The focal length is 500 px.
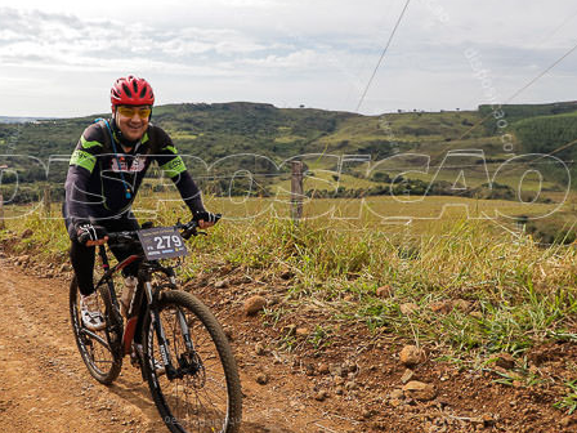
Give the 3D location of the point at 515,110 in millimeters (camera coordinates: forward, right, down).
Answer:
(22423, 9059, -4362)

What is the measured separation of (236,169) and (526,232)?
4.60 meters

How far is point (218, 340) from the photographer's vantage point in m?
2.95

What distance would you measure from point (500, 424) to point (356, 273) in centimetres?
248

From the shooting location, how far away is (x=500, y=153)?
6487 millimetres

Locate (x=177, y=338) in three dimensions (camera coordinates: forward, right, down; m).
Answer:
(3.28, -0.77, 0.82)

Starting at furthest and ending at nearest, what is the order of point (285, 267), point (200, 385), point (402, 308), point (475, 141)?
point (475, 141), point (285, 267), point (402, 308), point (200, 385)

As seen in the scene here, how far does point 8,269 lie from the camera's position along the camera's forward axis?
850cm

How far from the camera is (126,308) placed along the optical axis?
3.63m

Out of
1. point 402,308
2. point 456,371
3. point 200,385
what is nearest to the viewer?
point 200,385

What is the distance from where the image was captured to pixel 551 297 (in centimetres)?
473

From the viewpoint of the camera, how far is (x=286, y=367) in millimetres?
4679

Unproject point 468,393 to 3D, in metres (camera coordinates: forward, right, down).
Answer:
(4.00, 1.30, 1.33)

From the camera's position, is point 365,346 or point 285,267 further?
point 285,267

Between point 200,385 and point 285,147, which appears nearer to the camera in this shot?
point 200,385

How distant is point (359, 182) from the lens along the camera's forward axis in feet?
24.9

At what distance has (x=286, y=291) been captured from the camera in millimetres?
5814

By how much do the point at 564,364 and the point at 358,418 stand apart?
1.55m

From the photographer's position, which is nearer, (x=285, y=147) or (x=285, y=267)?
(x=285, y=267)

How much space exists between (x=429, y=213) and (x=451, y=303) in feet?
6.43

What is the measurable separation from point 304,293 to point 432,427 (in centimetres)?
220

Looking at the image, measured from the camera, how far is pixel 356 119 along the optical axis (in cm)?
4517

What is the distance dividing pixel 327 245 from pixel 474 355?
2.41 meters
